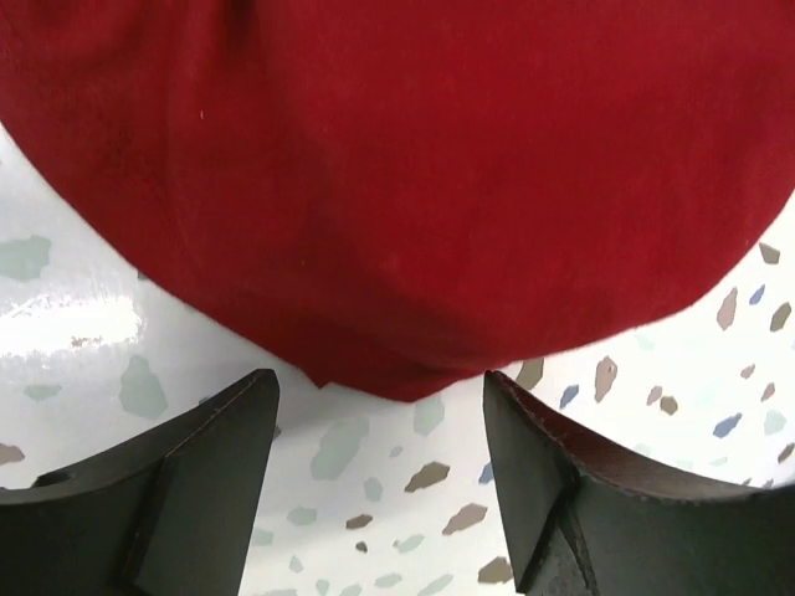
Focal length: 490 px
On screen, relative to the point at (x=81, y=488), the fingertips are higher.
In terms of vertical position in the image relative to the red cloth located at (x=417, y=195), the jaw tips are further down.
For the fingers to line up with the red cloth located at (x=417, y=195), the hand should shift 1.3 cm to the right.
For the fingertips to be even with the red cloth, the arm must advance 4.9 cm.
